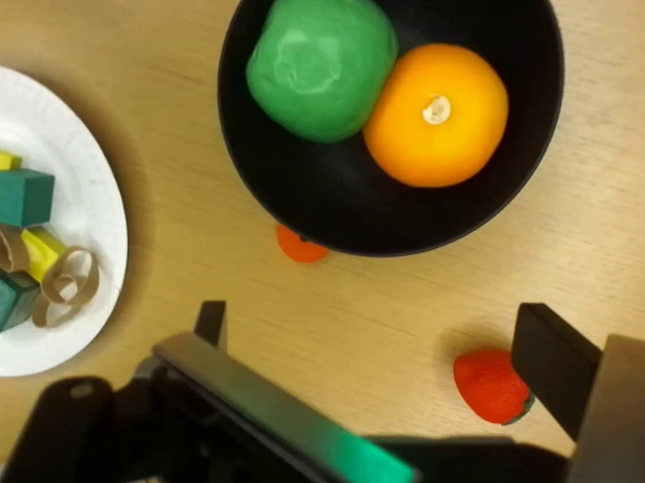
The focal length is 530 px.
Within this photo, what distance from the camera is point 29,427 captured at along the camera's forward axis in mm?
85

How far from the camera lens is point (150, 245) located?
1.247ft

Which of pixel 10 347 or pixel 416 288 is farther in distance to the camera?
pixel 10 347

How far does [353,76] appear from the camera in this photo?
265 millimetres

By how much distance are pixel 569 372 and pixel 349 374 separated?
0.806 feet

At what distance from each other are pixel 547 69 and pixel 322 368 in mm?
231

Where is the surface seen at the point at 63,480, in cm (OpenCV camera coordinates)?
(-3.8, 3.5, 7.4)

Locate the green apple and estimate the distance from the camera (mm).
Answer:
(320, 66), 261 mm

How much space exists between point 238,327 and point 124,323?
9.1 centimetres

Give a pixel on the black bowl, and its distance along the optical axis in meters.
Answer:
(385, 224), 0.320 meters

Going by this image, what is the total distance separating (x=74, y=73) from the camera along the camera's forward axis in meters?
0.361

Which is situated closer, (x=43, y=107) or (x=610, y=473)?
(x=610, y=473)

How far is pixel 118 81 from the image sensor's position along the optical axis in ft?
1.179

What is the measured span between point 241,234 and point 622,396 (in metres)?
0.291

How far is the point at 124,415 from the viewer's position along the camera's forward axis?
100 millimetres

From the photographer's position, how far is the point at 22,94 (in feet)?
1.172

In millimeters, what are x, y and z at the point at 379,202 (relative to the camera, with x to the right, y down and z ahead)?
(35, -25, 339)

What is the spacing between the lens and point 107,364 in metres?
0.403

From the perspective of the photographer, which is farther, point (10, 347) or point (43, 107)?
point (10, 347)
